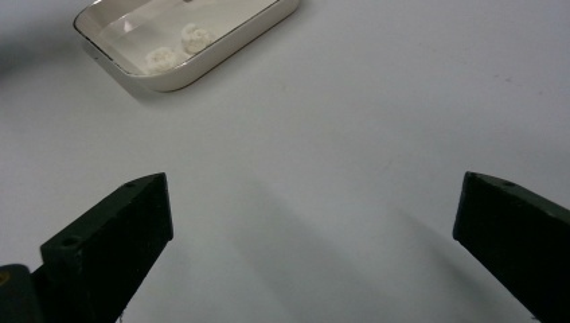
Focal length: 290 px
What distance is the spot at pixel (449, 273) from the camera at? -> around 0.101 m
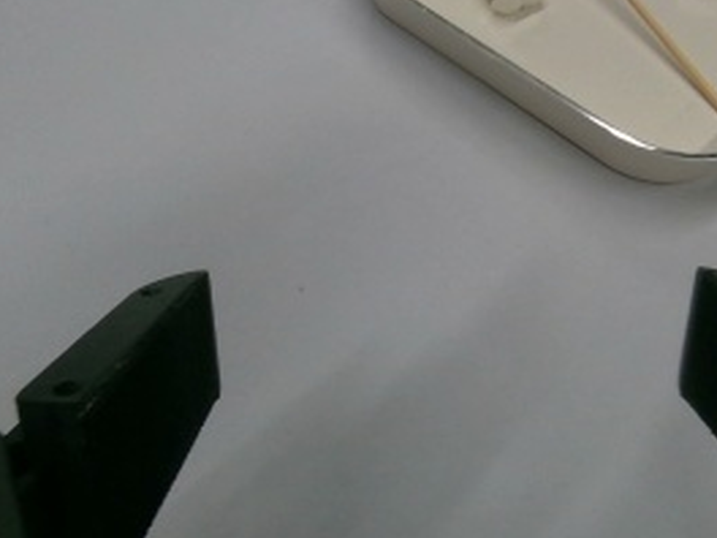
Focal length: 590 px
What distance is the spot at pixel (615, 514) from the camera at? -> around 0.122 m
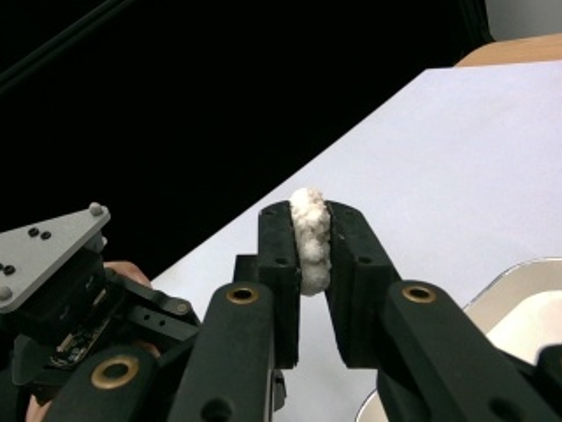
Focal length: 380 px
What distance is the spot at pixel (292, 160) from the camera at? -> around 1.106 m
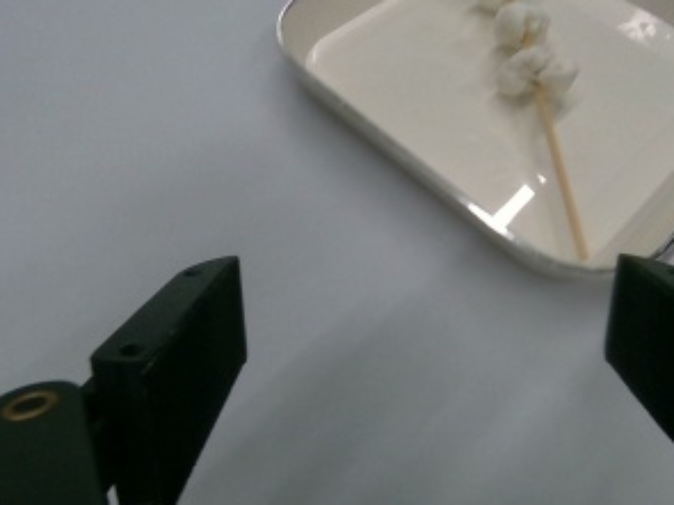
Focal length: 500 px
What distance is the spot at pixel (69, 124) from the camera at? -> around 0.180 m
